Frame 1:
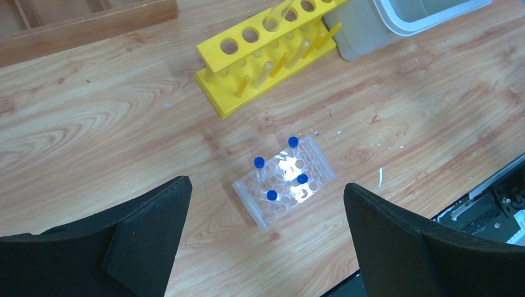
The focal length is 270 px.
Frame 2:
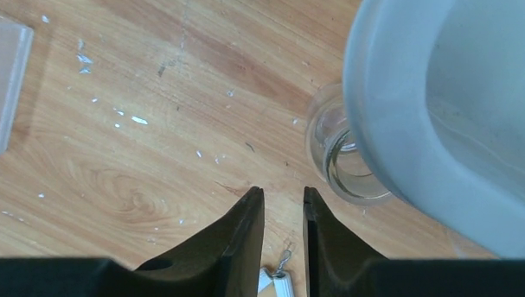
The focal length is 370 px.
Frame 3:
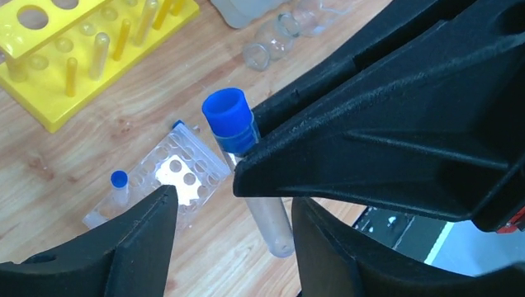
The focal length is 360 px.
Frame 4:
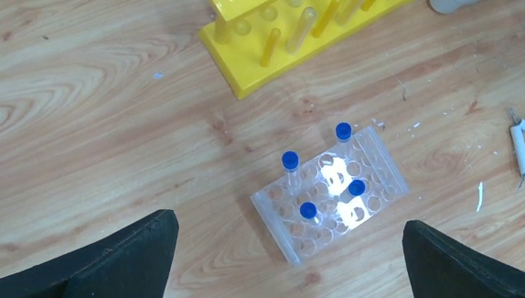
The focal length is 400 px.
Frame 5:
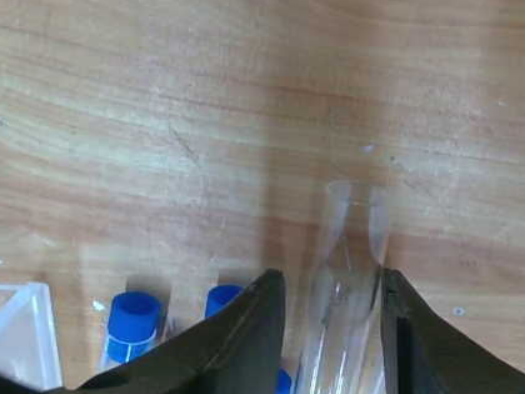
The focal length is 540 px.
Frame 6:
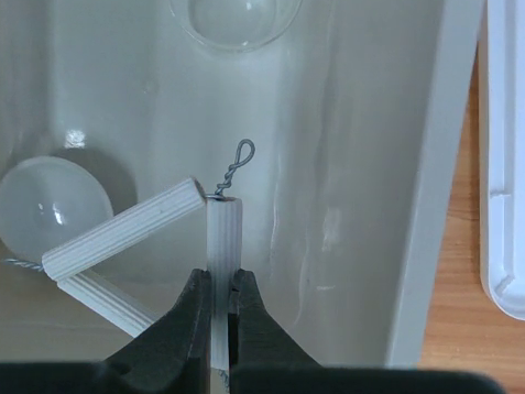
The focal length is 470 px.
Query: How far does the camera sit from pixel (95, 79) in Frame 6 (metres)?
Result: 0.259m
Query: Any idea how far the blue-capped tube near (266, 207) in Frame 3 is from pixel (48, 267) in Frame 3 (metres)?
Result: 0.082m
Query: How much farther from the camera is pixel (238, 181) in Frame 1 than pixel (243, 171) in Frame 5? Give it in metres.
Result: 0.219m
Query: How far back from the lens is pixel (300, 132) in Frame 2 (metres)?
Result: 0.214m
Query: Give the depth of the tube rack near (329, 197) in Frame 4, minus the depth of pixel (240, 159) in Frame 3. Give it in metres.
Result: 0.253m
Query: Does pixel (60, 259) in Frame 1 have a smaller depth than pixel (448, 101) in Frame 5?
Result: yes
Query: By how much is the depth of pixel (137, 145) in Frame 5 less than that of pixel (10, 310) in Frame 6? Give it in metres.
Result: 0.126m
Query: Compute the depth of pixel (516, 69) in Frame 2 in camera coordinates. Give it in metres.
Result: 0.192m
